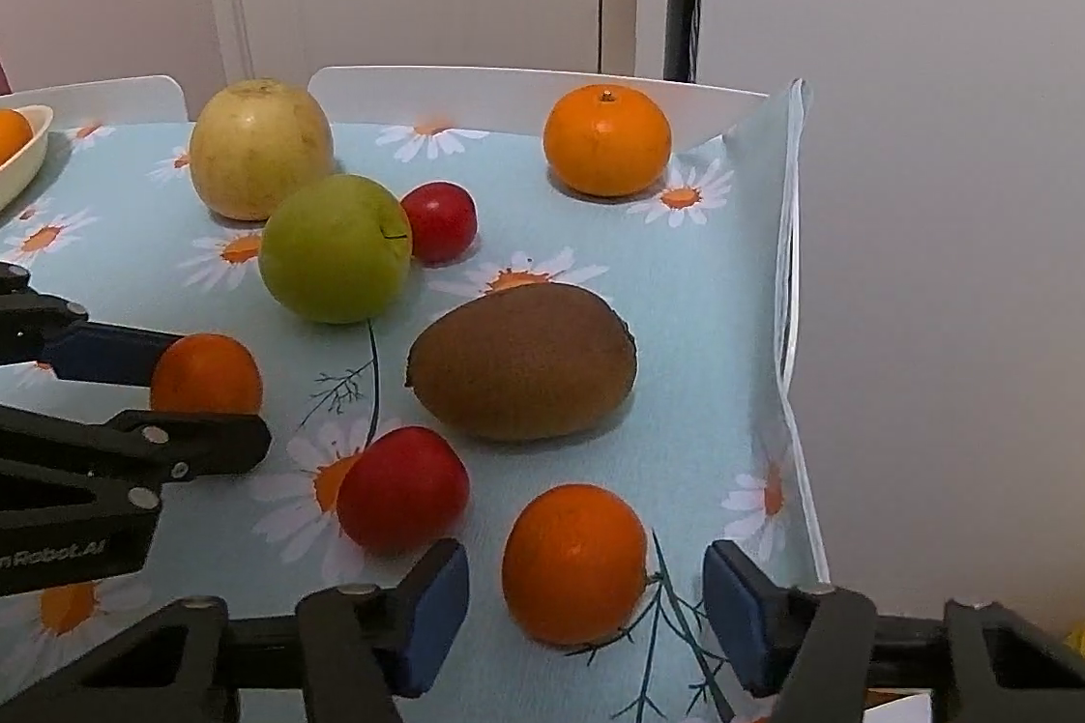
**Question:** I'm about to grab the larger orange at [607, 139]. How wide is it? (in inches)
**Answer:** 2.3 inches

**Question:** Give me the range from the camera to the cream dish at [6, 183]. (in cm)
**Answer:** 33.2 centimetres

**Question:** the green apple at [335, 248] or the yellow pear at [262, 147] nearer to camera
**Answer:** the green apple

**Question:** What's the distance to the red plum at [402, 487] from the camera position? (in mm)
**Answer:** 177 millimetres

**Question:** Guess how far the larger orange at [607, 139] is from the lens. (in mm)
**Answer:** 307 millimetres

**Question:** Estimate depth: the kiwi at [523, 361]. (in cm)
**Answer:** 19.8 centimetres

